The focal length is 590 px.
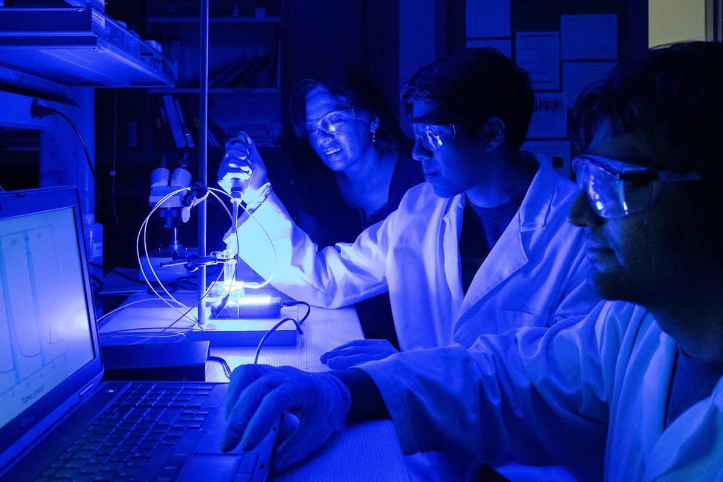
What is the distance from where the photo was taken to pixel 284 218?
195cm

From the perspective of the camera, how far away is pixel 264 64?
2.88 metres

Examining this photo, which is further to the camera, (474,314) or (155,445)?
(474,314)

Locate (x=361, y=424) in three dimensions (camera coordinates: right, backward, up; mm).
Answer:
(0, -888, -278)

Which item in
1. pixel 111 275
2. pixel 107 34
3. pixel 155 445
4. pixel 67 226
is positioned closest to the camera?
pixel 155 445

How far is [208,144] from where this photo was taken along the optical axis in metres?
2.79

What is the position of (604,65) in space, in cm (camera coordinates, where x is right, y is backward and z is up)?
(119, -288, 86)

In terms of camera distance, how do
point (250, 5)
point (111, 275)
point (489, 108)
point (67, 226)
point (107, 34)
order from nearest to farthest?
point (67, 226)
point (107, 34)
point (489, 108)
point (111, 275)
point (250, 5)

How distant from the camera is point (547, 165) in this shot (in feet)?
5.56

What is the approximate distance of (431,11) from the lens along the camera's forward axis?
2873mm

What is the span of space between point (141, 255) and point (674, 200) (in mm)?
2407

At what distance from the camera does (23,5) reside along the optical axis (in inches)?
50.6

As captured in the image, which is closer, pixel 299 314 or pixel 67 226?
pixel 67 226

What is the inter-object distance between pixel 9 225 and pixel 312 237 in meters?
1.84

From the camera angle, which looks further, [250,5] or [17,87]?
[250,5]

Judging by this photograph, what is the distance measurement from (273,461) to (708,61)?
77cm

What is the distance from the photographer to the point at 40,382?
2.44ft

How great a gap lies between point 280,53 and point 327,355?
202cm

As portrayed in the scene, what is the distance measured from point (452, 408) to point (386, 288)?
1.01m

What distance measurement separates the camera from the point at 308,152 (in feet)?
7.86

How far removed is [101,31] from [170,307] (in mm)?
724

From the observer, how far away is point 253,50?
300cm

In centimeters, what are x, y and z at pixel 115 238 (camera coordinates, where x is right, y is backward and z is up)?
(-120, -286, 1)
